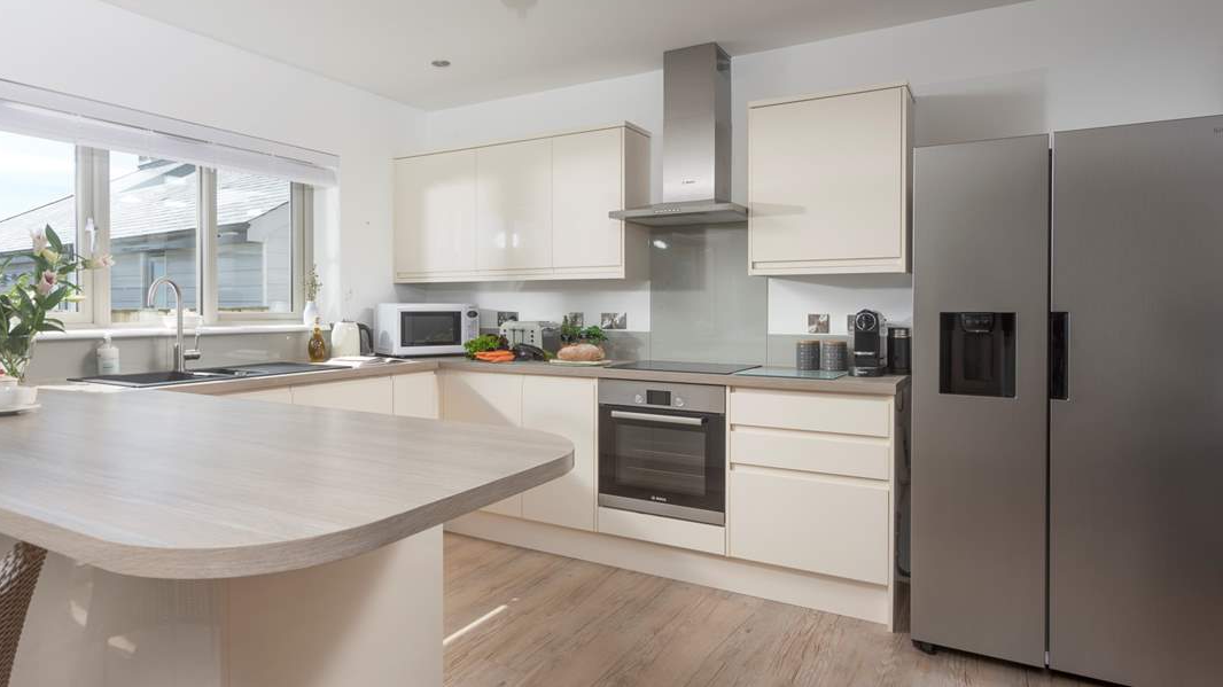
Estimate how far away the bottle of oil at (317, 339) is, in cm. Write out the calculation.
Edge pixels: (315, 317), (318, 362)
Real size ≈ 23.7 cm
Size in the image = sqrt((318 - 315)^2 + (362 - 317)^2) = 45 px
Focal length ≈ 730 px
Depth = focal length * real size / size in the image = 730 * 23.7 / 45 = 384.5 cm
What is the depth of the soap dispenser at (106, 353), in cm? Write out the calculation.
Edge pixels: (107, 332), (109, 375)
Real size ≈ 17.3 cm
Size in the image = sqrt((109 - 107)^2 + (375 - 332)^2) = 43 px
Depth = focal length * real size / size in the image = 730 * 17.3 / 43 = 293.7 cm
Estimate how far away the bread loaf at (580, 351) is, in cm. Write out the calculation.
Edge pixels: (556, 353), (605, 353)
Real size ≈ 24.6 cm
Size in the image = 605 - 556 = 49 px
Depth = focal length * real size / size in the image = 730 * 24.6 / 49 = 366.5 cm
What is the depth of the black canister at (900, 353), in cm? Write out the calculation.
Edge pixels: (899, 326), (899, 374)
Real size ≈ 20.4 cm
Size in the image = 374 - 326 = 48 px
Depth = focal length * real size / size in the image = 730 * 20.4 / 48 = 310.2 cm
